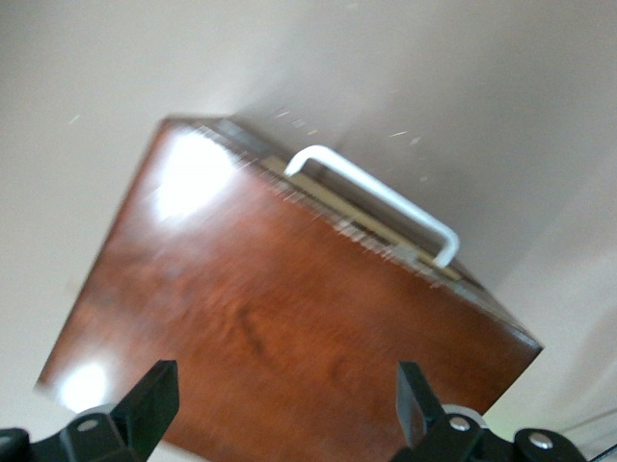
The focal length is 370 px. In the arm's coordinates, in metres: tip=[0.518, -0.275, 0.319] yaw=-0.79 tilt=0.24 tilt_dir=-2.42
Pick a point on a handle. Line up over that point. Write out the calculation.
Handle: at (386, 197)
Spot straight below the gripper: (299, 265)
Gap right in the picture: about 0.071 m
Gap up in the picture: about 0.038 m
Picture right, in the arm's axes = (cos(yaw), sin(yaw)) = (cos(-0.79), sin(-0.79)) = (0.704, -0.710)
Picture up, in the arm's axes = (-sin(yaw), cos(yaw)) = (0.710, 0.704)
Move = gap right * picture right + gap up * picture up = 0.071 * (0.704, -0.710) + 0.038 * (0.710, 0.704) = (0.077, -0.024) m
Target = tip + move = (0.518, -0.275) + (0.077, -0.024) = (0.595, -0.299) m
Length of the move = sqrt(0.077^2 + (-0.024)^2) = 0.081 m
Lined up to begin with (within 0.02 m)? 0.081 >= 0.02, so no
